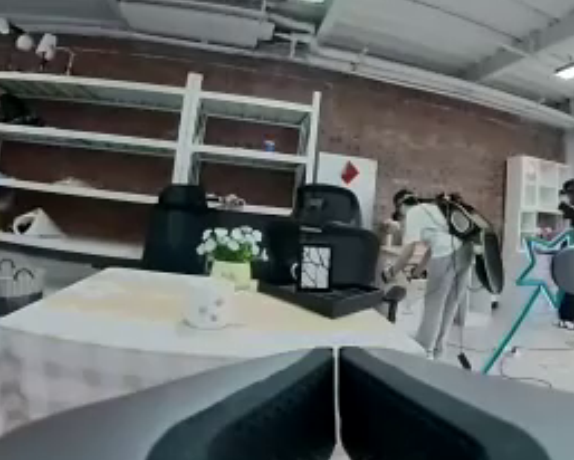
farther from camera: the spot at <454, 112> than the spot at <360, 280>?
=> yes
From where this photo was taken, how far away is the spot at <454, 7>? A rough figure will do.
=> about 2.3 metres
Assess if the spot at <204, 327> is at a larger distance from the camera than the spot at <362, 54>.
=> no
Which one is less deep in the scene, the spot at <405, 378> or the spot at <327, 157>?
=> the spot at <405, 378>
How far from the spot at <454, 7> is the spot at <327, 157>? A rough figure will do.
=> about 1.7 metres
